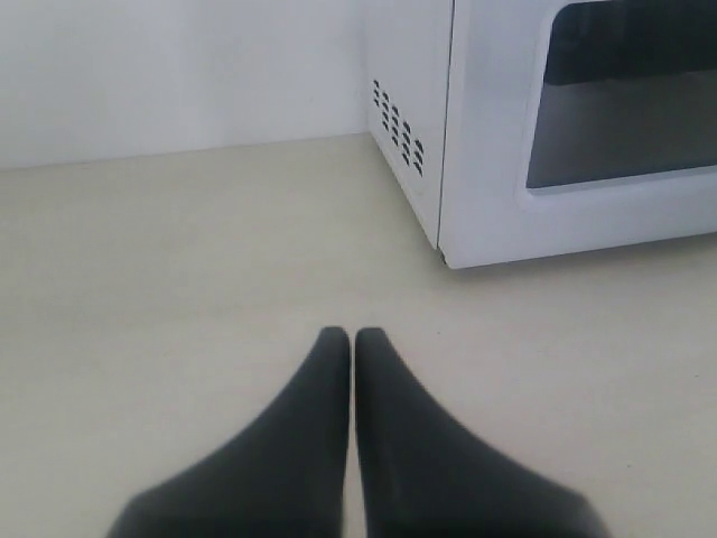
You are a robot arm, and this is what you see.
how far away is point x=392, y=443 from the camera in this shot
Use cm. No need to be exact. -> ~7 centimetres
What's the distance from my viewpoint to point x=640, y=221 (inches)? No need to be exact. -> ~17 inches
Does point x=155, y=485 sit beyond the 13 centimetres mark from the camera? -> yes
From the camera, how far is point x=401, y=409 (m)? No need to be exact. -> ~0.08 metres
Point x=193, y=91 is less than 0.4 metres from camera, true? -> no
